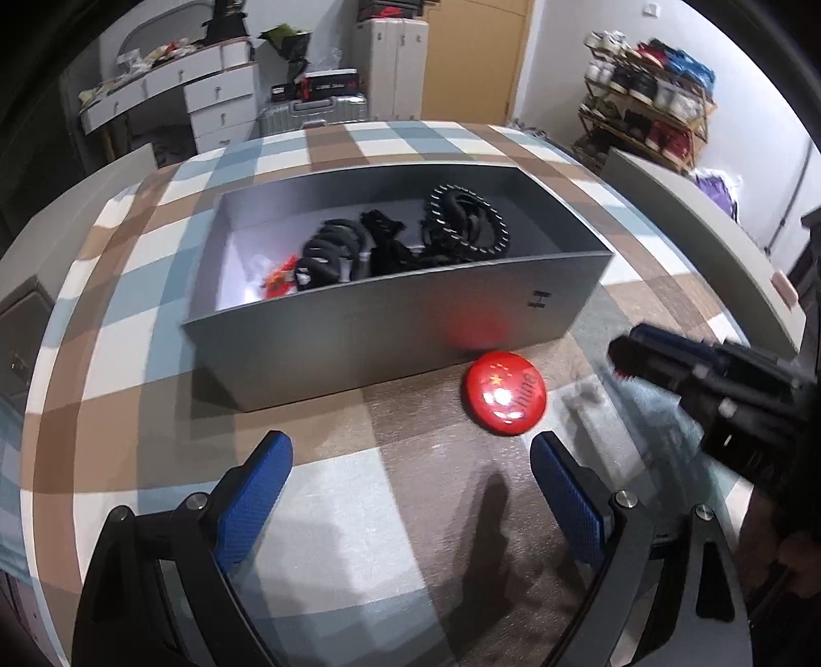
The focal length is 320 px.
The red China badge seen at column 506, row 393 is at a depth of 14.2cm.
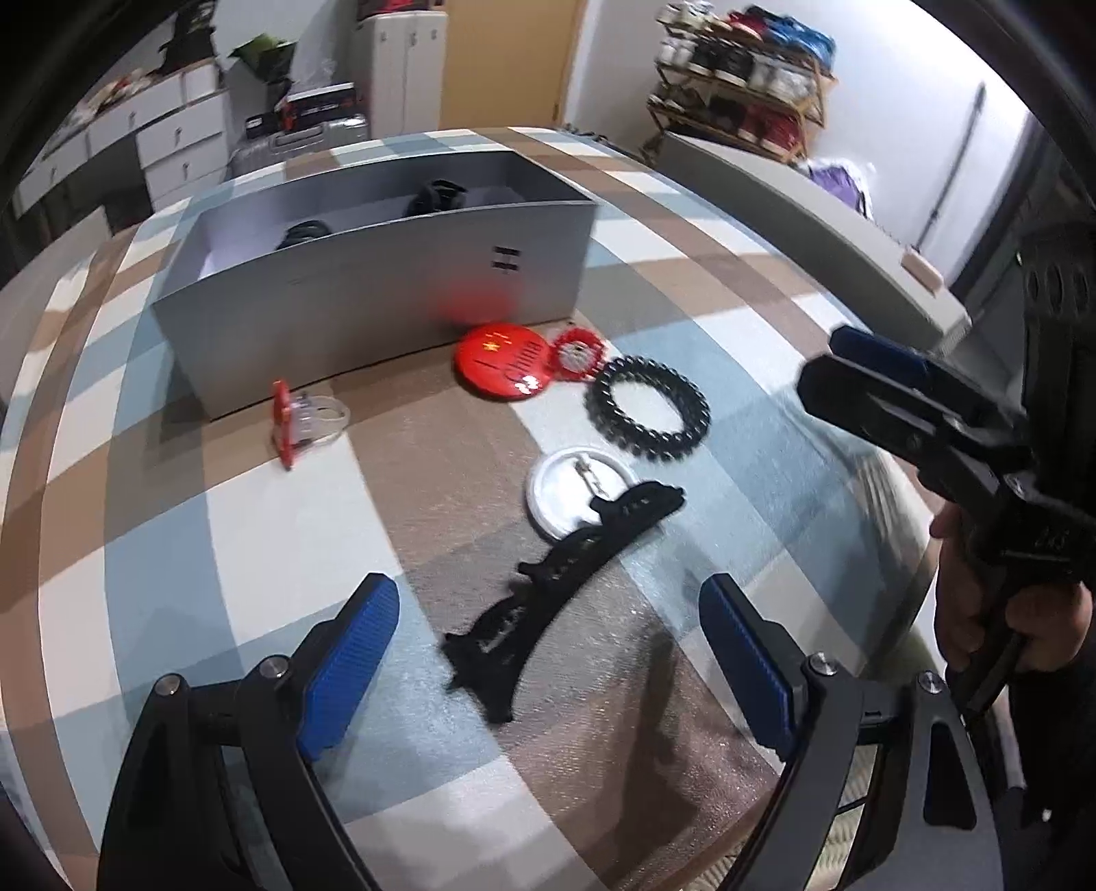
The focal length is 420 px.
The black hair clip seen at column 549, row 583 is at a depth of 12.6cm.
